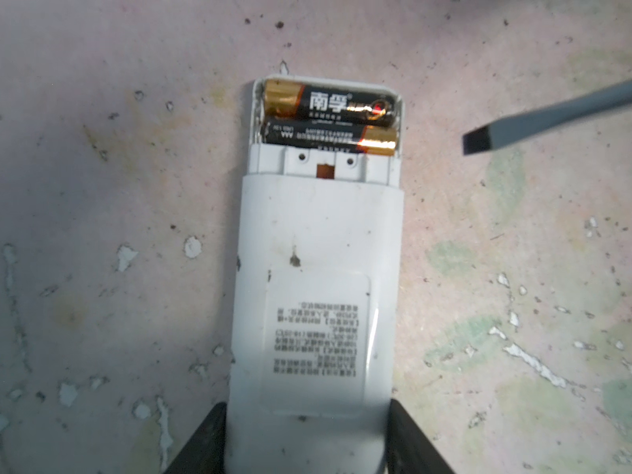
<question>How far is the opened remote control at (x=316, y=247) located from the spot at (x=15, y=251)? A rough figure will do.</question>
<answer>10 cm.</answer>
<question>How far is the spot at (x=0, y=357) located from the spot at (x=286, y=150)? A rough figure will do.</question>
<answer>12 cm.</answer>
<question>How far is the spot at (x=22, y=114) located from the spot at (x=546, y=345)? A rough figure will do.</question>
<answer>21 cm.</answer>
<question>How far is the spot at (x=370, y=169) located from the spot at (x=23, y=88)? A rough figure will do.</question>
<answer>12 cm.</answer>
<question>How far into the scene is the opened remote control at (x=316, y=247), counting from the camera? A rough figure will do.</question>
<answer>8 cm.</answer>
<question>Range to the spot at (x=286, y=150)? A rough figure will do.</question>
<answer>9 cm.</answer>
